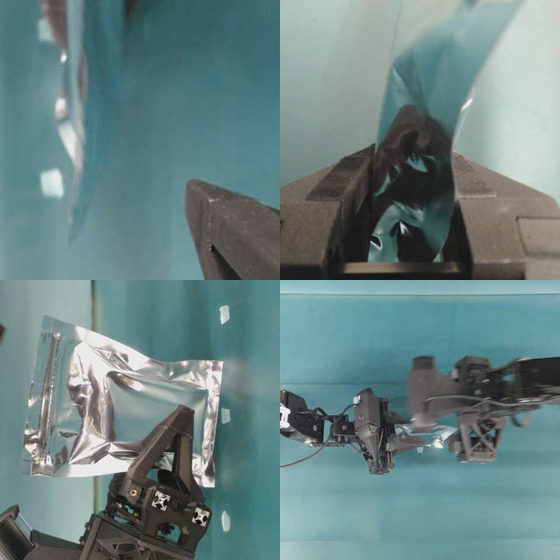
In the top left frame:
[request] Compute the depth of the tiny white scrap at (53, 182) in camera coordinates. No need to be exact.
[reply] 36 cm
